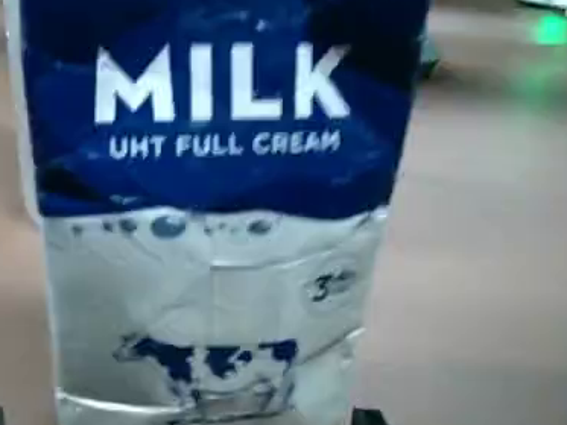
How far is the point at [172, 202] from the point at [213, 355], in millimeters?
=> Around 38 mm.
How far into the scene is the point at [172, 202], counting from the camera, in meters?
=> Roughly 0.109 m.
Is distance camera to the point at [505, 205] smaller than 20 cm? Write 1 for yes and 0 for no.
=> 0
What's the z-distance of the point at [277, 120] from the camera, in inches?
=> Estimated at 4.2 in.
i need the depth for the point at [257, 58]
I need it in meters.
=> The depth is 0.101 m.
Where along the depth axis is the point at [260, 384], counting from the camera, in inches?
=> I'd estimate 5.3 in.
